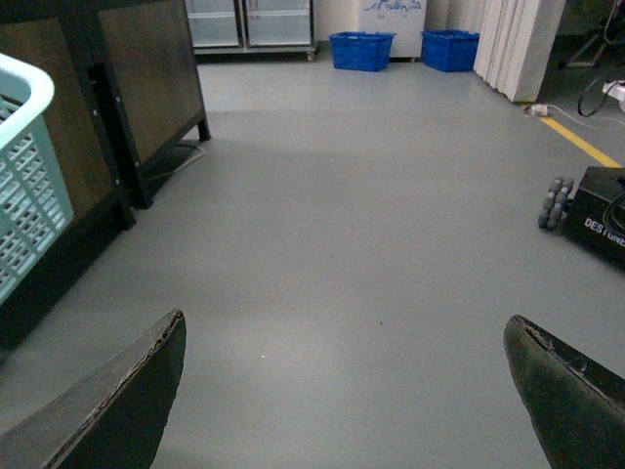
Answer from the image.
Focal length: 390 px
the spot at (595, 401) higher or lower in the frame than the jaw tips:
Lower.
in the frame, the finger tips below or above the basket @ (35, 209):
Below.
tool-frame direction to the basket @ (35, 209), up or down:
Down.
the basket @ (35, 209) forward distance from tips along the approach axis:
28.5 centimeters.
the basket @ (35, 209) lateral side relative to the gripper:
Left.
